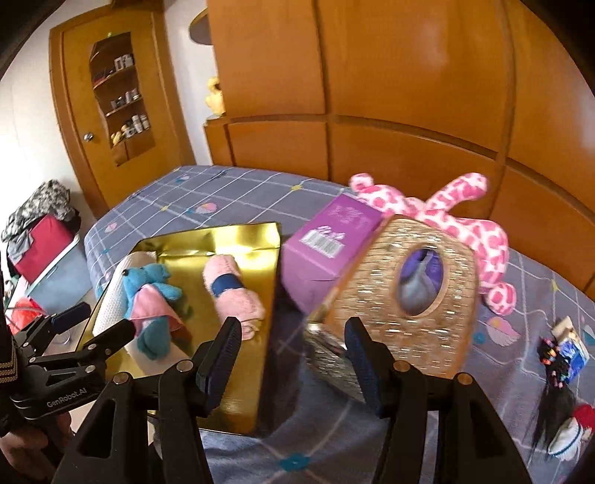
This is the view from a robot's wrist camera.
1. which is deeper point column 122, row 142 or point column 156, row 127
point column 122, row 142
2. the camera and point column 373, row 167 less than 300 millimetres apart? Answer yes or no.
no
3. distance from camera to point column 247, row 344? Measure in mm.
241 millimetres
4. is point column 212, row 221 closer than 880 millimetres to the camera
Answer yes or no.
yes
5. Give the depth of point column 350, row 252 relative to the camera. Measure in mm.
204 millimetres
